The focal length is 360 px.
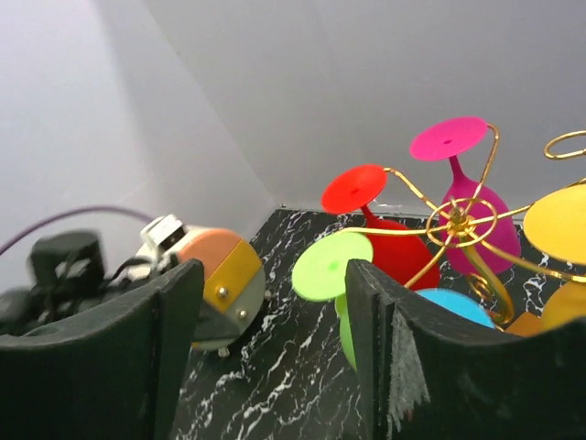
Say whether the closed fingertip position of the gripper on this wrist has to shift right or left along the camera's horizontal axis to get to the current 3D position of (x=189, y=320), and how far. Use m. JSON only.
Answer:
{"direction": "left", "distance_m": 0.030}

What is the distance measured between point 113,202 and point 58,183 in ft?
0.384

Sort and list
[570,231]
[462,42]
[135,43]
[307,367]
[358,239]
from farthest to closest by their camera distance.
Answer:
[135,43] > [307,367] > [462,42] > [358,239] > [570,231]

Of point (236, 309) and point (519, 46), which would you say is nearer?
point (519, 46)

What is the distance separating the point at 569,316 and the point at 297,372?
0.486m

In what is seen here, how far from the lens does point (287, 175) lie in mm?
1027

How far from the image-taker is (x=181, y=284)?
12.0 cm

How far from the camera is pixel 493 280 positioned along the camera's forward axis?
318 millimetres

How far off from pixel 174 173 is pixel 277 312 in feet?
1.444

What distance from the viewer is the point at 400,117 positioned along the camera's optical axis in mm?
700

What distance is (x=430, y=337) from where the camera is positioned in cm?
6.7

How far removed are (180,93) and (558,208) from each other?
88.2cm

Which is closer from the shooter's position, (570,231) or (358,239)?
(570,231)

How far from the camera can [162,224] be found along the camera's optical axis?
463 millimetres

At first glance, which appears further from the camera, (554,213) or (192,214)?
(192,214)

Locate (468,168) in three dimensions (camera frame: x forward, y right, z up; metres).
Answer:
(0.689, 0.336, 0.106)

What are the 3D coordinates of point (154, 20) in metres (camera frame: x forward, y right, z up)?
(0.856, -0.335, 0.487)

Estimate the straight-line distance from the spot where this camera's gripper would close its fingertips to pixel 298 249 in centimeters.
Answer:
78.3

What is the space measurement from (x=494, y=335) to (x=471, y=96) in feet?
2.081

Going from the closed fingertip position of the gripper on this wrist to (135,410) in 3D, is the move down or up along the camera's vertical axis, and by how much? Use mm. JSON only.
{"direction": "down", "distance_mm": 27}

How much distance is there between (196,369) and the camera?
30.91 inches

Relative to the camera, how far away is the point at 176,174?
0.927 m

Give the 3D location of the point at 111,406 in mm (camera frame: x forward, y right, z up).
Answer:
(71, -37, -37)

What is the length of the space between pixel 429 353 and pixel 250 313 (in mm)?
738

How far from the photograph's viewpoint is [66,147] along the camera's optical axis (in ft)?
2.457

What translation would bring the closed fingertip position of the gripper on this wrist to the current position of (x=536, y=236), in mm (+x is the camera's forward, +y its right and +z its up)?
(83, 166, 8)

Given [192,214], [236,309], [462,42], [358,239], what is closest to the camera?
[358,239]
